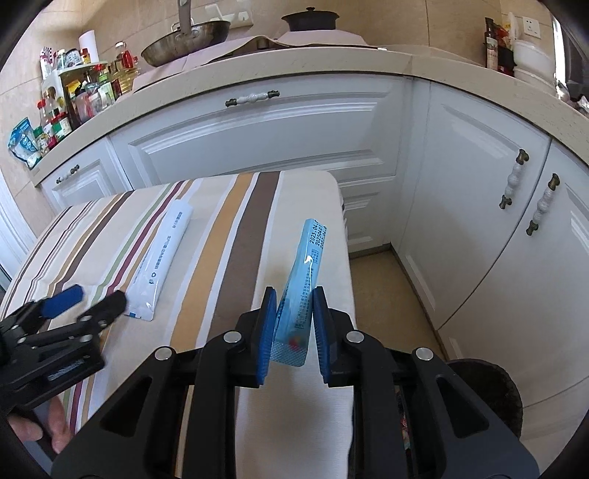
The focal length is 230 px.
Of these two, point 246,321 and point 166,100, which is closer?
point 246,321

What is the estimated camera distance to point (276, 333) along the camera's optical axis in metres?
0.107

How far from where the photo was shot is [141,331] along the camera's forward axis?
5.73 inches

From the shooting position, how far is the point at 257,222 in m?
0.229

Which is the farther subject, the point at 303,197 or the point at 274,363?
the point at 303,197

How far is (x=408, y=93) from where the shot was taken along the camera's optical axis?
45.4 cm

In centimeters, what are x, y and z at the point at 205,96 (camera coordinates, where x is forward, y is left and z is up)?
(40.2, 19.7, 31.1)

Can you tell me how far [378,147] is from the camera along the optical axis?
0.566 meters

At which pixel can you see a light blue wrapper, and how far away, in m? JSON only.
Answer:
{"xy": [305, 268], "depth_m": 0.129}

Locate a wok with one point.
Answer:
[187, 40]

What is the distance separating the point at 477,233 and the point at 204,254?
1.692 feet

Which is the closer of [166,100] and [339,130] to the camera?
[166,100]

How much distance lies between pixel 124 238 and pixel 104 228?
88 mm

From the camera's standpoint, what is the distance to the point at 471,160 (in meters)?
0.348

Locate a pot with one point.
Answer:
[309,18]

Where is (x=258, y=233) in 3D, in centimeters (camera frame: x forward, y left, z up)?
(21.7, 3.6, 0.5)

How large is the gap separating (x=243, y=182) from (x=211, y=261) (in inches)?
5.44

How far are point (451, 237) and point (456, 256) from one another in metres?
0.049

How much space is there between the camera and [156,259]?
181mm

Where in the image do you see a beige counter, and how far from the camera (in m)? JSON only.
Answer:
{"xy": [331, 62], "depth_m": 0.380}

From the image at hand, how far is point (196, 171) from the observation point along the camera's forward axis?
528 millimetres
